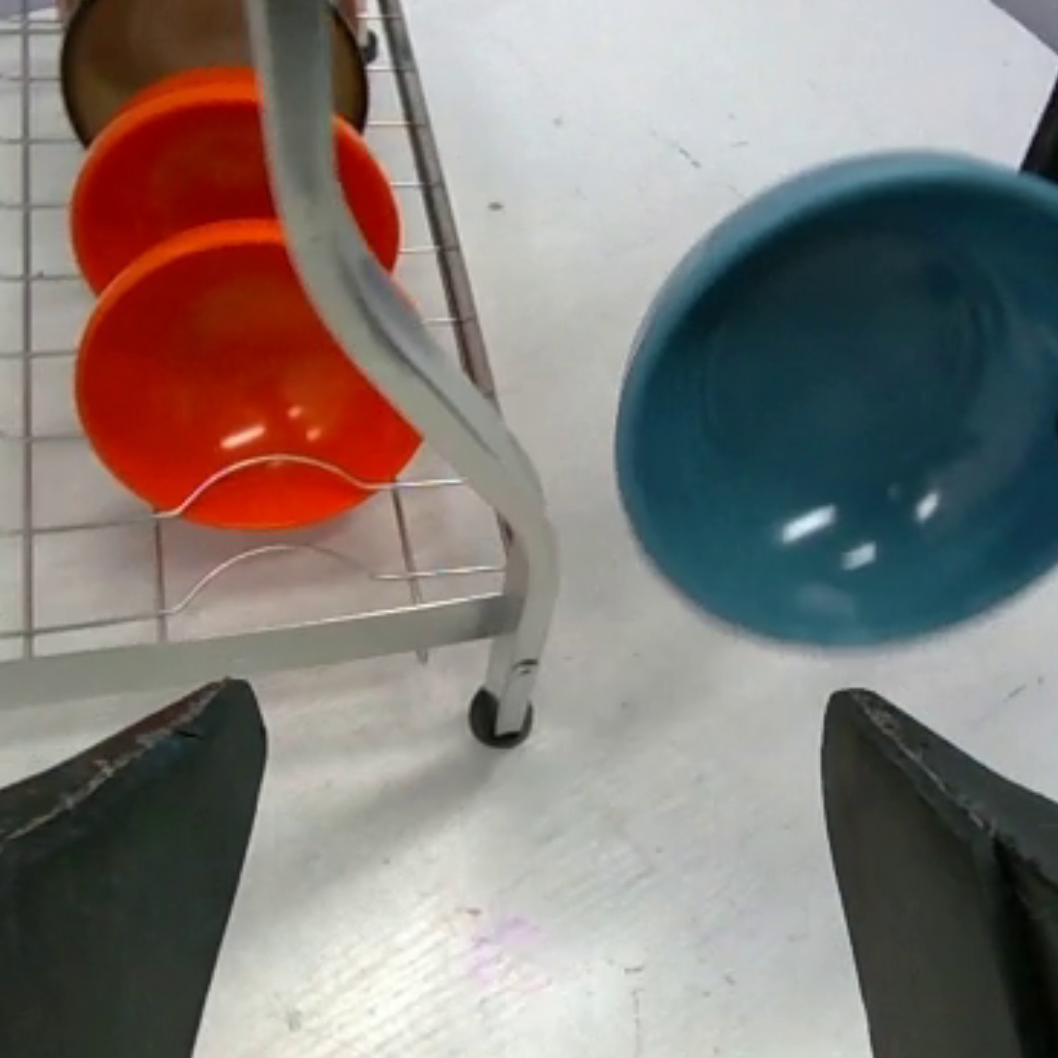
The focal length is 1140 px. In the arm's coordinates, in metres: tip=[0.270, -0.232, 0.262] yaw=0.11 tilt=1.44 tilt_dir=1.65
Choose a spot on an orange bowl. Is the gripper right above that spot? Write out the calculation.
Orange bowl: pixel (215, 380)
Spot straight below the gripper: (421, 1047)
Gap right in the image ≈ -0.087 m
Gap up in the image ≈ 0.191 m
Image right, in the arm's axes = (cos(yaw), sin(yaw)) = (cos(0.11), sin(0.11)) = (0.994, 0.110)
Image up, in the arm's axes = (-sin(yaw), cos(yaw)) = (-0.110, 0.994)
Move = gap right × image right + gap up × image up = -0.087 × (0.994, 0.110) + 0.191 × (-0.110, 0.994) = (-0.107, 0.180) m
New position = tip + move = (0.270, -0.232) + (-0.107, 0.180) = (0.163, -0.052) m
Distance to move = √((-0.107)² + 0.180²) = 0.209 m
Lined up (within 0.02 m)? 0.209 ≥ 0.02, so no
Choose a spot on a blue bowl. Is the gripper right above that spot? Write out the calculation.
Blue bowl: pixel (845, 475)
Spot straight below the gripper: (421, 1047)
Gap right in the image ≈ 0.076 m
Gap up in the image ≈ 0.091 m
Image right, in the arm's axes = (cos(yaw), sin(yaw)) = (cos(0.11), sin(0.11)) = (0.994, 0.110)
Image up, in the arm's axes = (-sin(yaw), cos(yaw)) = (-0.110, 0.994)
Move = gap right × image right + gap up × image up = 0.076 × (0.994, 0.110) + 0.091 × (-0.110, 0.994) = (0.066, 0.099) m
New position = tip + move = (0.270, -0.232) + (0.066, 0.099) = (0.336, -0.133) m
Distance to move = √(0.066² + 0.099²) = 0.119 m
Lined up (within 0.02 m)? 0.119 ≥ 0.02, so no
